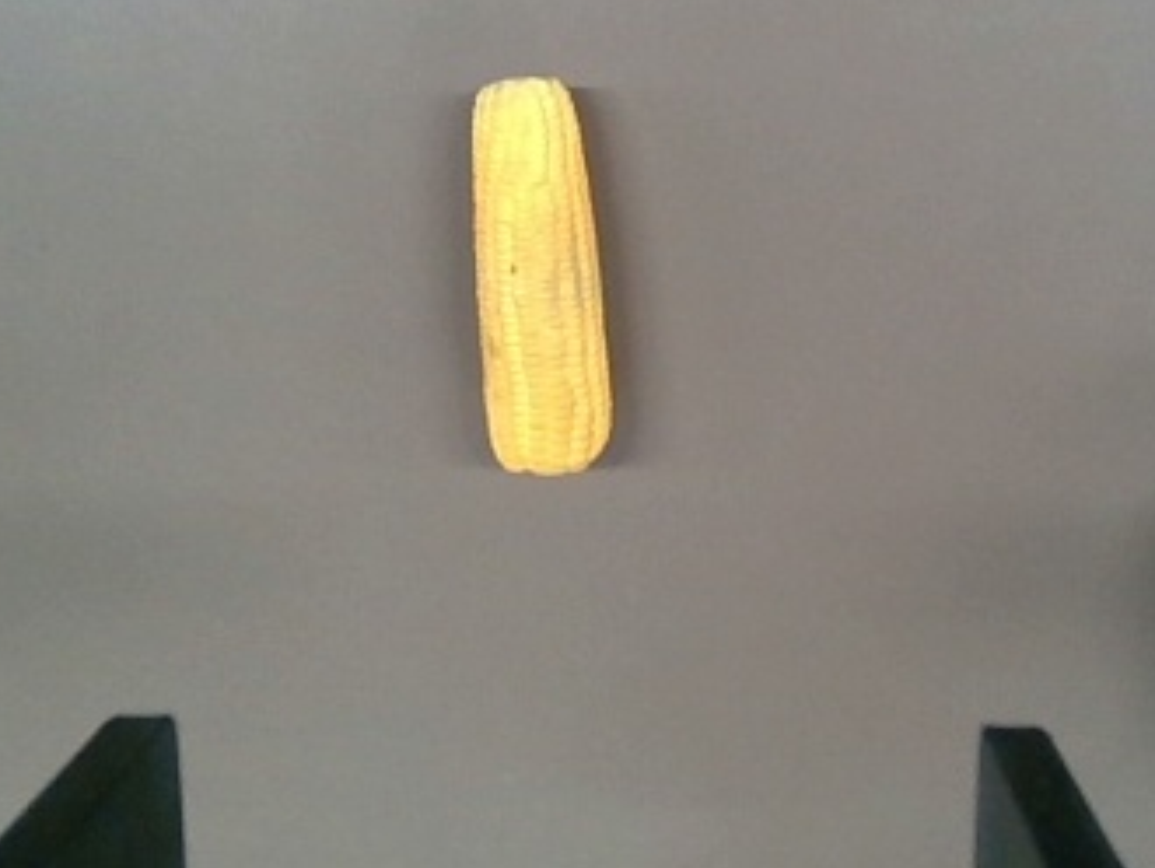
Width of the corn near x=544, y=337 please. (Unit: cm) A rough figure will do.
5
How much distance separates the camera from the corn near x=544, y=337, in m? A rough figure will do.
0.52
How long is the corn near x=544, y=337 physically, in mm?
153
